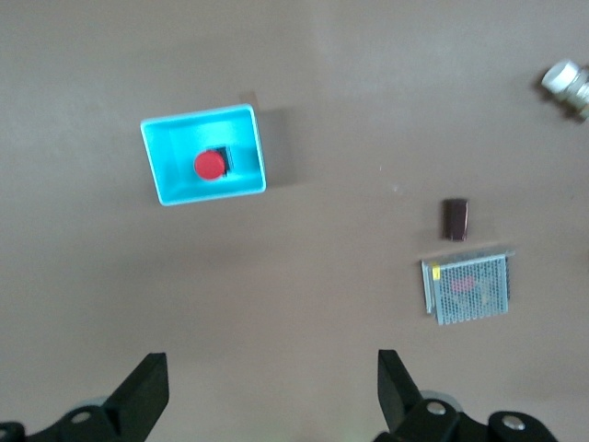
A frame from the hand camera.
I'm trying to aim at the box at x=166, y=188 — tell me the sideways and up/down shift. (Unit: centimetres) left 17.0cm and up 8.4cm
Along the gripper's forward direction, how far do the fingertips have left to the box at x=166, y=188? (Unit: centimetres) about 33.1cm
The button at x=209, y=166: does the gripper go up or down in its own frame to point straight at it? up
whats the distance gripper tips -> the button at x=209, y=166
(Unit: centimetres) about 33.2cm
